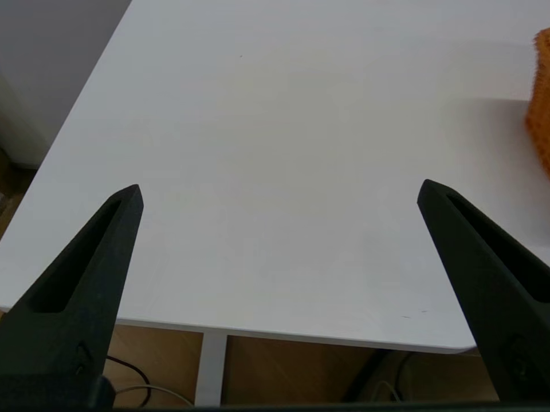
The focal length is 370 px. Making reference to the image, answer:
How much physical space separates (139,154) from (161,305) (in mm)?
172

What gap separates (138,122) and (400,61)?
1.161ft

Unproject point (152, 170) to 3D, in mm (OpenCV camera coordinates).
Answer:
(-127, -37, 377)

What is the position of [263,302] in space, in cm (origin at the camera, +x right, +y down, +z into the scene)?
(-1.0, 8.1, 30.7)

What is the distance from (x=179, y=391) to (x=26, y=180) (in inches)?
33.35

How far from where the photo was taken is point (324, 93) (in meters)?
0.463

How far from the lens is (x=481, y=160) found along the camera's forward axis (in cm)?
41.6

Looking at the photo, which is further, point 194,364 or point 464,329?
point 194,364

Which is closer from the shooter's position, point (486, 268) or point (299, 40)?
point (486, 268)

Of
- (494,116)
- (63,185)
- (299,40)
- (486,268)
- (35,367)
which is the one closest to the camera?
(35,367)

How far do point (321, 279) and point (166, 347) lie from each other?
733 mm

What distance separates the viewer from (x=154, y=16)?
537 millimetres

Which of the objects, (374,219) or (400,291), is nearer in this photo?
(400,291)

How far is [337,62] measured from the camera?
500 mm

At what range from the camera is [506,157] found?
1.382 feet

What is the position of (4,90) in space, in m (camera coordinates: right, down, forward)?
(-0.661, -0.283, 0.868)

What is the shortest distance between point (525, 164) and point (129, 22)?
545mm

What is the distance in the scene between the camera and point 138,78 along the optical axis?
45.7 centimetres

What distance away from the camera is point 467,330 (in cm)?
30.5

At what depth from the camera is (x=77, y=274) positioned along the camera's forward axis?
8.5 cm

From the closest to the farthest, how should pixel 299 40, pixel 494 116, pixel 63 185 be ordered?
pixel 63 185 → pixel 494 116 → pixel 299 40

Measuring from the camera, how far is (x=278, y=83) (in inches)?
18.42

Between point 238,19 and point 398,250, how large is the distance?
1.343ft
